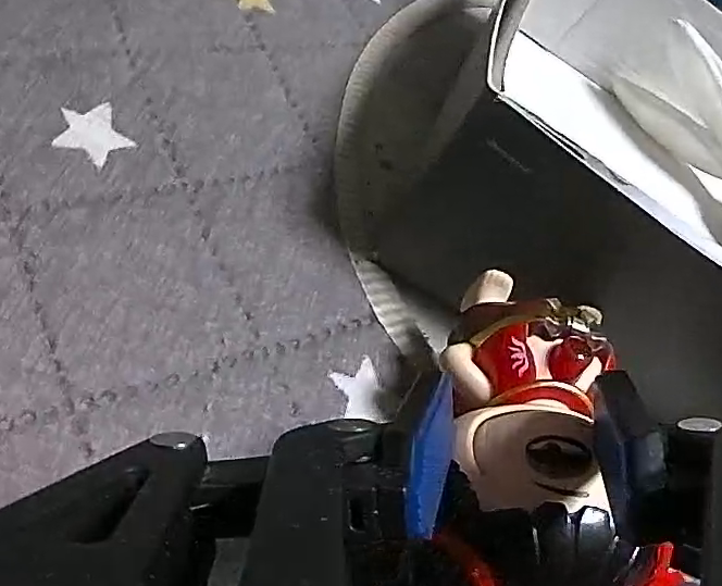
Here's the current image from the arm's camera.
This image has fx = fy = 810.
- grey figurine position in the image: grey figurine not visible
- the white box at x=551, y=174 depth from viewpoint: 19.9 cm
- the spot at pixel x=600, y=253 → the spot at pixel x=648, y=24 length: 18.6 cm
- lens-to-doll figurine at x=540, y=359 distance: 17.6 cm
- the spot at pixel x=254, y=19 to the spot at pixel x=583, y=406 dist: 19.4 cm
